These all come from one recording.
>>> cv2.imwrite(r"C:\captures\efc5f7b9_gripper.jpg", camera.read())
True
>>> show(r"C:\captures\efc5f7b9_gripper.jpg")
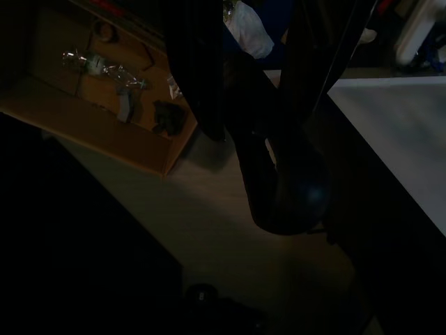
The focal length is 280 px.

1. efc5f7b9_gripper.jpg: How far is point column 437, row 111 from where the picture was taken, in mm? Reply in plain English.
Depth: 550 mm.
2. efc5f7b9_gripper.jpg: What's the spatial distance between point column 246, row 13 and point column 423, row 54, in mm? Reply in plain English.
Looks like 428 mm.
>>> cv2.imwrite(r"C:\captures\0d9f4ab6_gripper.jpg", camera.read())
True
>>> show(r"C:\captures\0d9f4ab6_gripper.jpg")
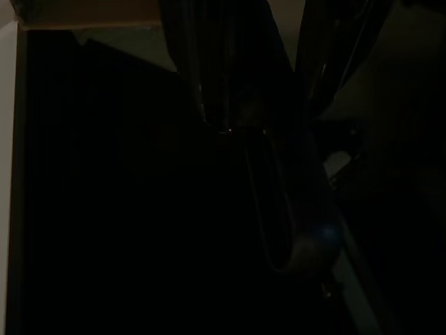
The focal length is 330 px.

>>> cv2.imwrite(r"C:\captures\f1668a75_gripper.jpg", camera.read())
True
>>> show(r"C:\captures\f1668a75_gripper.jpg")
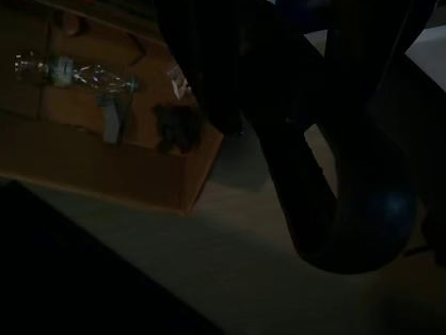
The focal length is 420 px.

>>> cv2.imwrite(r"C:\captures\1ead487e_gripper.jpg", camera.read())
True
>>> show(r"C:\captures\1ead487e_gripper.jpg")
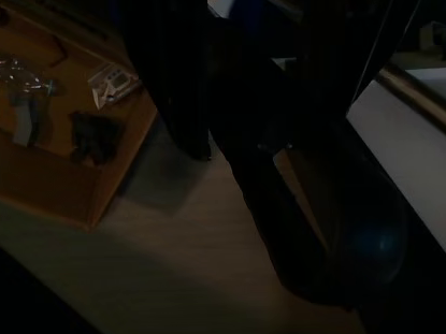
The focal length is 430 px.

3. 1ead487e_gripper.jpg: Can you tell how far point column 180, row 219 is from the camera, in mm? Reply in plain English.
Roughly 864 mm.
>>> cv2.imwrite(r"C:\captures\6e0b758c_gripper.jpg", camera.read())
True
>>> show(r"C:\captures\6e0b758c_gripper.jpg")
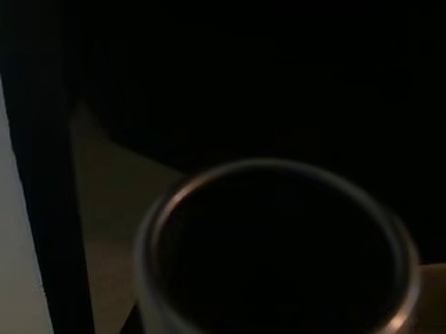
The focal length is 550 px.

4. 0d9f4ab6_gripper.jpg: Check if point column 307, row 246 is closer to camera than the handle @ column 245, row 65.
Yes.
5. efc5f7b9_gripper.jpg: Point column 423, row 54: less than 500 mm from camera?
No.
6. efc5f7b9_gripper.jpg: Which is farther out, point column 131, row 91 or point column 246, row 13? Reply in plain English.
That's point column 131, row 91.
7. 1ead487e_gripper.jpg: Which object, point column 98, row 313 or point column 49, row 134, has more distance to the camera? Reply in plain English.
Point column 98, row 313 lies farther out.
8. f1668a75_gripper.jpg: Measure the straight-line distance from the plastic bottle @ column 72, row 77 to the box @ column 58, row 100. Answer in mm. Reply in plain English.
They're about 59 mm apart.
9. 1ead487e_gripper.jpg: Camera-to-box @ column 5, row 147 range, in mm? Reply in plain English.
686 mm, roughly.
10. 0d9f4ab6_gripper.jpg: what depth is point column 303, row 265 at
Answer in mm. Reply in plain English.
About 62 mm from the camera.
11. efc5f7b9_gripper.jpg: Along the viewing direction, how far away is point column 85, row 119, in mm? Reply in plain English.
Close to 666 mm.
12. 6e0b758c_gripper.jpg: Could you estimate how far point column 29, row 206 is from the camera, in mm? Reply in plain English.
Point column 29, row 206 sits about 364 mm away.
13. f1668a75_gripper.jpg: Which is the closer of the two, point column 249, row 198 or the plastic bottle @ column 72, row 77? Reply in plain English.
Looks like the plastic bottle @ column 72, row 77.
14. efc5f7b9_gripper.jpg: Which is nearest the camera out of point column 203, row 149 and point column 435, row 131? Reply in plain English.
That's point column 435, row 131.
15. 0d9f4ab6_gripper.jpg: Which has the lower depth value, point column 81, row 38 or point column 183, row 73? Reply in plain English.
Point column 183, row 73, by the look of it.
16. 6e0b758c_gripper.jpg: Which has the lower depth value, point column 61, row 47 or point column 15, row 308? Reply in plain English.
Point column 61, row 47.
